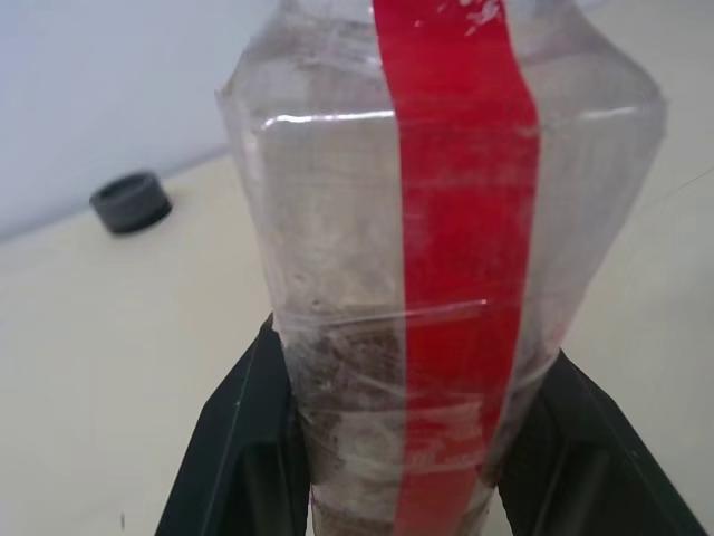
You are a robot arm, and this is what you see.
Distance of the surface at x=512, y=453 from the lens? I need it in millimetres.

67 millimetres

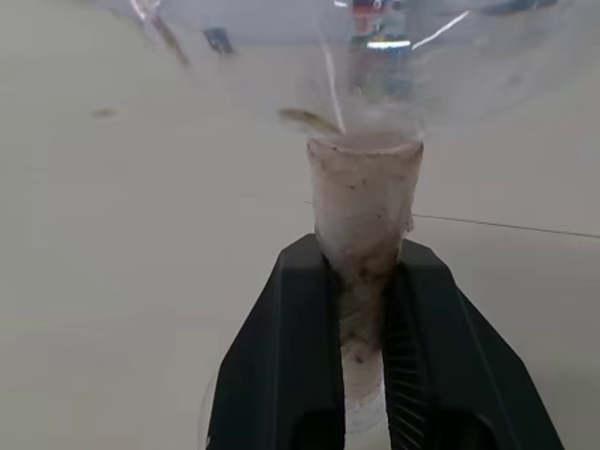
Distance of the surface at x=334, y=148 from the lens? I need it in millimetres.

70 millimetres

